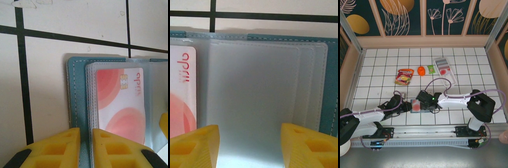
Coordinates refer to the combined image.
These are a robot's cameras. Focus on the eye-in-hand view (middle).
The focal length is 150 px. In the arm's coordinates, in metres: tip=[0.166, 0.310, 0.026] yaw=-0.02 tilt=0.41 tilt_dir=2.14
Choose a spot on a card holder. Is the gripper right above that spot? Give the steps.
Card holder: pixel (337, 86)
Where the gripper would land: (252, 125)
Error right in the image ≈ 0.051 m
Error up in the image ≈ 0.027 m
Image right, in the arm's axes = (cos(yaw), sin(yaw)) = (cos(-0.02), sin(-0.02)) = (1.000, -0.020)
Image up, in the arm's axes = (-sin(yaw), cos(yaw)) = (0.020, 1.000)
Move = error right × image right + error up × image up = 0.051 × (1.000, -0.020) + 0.027 × (0.020, 1.000) = (0.052, 0.026) m
New position = tip + move = (0.166, 0.310) + (0.052, 0.026) = (0.218, 0.336) m
Distance to move = √(0.052² + 0.026²) = 0.058 m
Lined up (within 0.02 m)? 0.058 ≥ 0.02, so no
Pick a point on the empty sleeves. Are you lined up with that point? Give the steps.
Empty sleeves: pixel (254, 97)
Where the gripper would land: (252, 125)
Error right in the image ≈ 0.002 m
Error up in the image ≈ 0.019 m
Image right, in the arm's axes = (cos(yaw), sin(yaw)) = (cos(-0.02), sin(-0.02)) = (1.000, -0.020)
Image up, in the arm's axes = (-sin(yaw), cos(yaw)) = (0.020, 1.000)
Move = error right × image right + error up × image up = 0.002 × (1.000, -0.020) + 0.019 × (0.020, 1.000) = (0.002, 0.019) m
New position = tip + move = (0.166, 0.310) + (0.002, 0.019) = (0.168, 0.329) m
Distance to move = √(0.002² + 0.019²) = 0.019 m
Lined up (within 0.02 m)? 0.019 < 0.02, so yes
